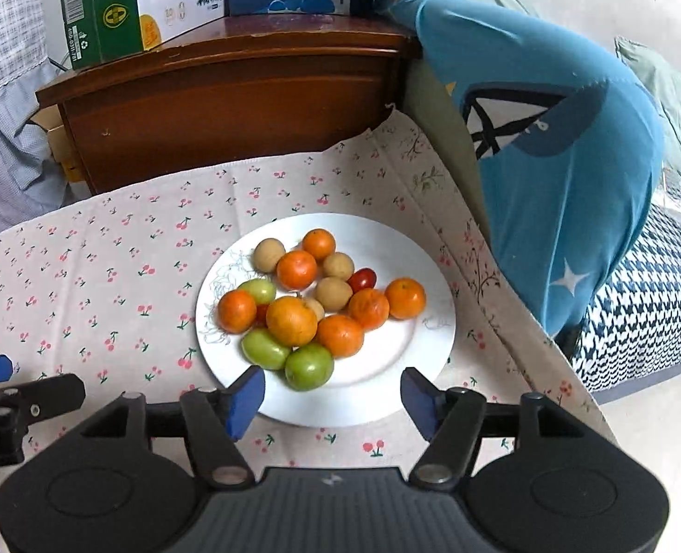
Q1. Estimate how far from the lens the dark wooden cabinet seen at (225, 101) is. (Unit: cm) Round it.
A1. Approx. 36 cm

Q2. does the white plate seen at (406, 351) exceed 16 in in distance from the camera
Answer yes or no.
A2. No

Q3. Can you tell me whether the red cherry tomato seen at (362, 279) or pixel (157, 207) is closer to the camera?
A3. The red cherry tomato seen at (362, 279)

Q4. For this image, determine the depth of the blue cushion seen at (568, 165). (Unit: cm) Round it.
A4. Approx. 15 cm

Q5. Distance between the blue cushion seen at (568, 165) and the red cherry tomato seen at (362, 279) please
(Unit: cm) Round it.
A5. Approx. 17 cm

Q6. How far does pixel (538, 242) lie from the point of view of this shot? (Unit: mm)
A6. Approx. 180 mm

